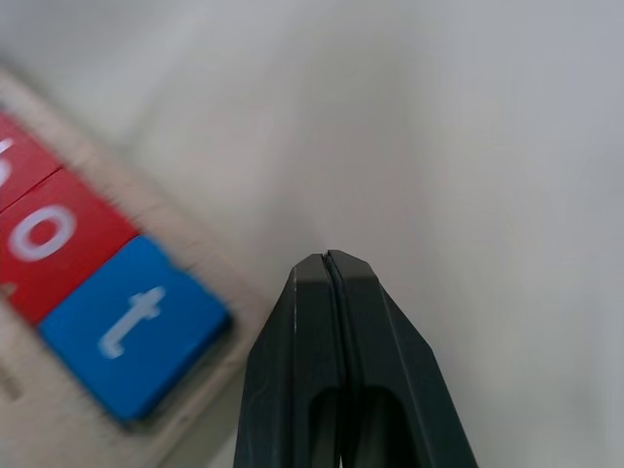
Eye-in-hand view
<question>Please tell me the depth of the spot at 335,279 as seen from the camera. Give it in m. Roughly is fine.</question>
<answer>0.08 m.</answer>
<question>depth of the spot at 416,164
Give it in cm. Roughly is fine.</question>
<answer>13 cm.</answer>
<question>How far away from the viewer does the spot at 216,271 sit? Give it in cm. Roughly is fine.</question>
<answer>10 cm.</answer>
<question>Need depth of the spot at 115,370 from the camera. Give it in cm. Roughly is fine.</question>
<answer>9 cm.</answer>
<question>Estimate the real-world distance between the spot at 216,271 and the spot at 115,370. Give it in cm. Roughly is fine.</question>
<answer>3 cm.</answer>
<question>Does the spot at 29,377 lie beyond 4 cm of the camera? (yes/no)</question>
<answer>Yes.</answer>
